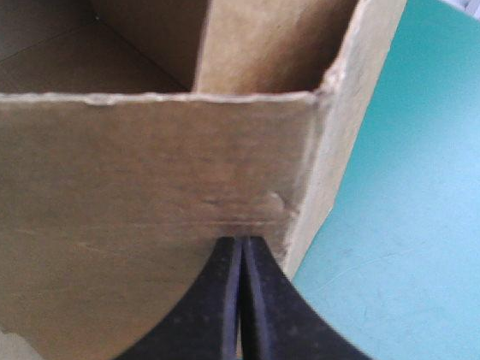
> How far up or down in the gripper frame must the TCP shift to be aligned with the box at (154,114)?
50 mm up
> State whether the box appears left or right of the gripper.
Left
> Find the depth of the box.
88 mm
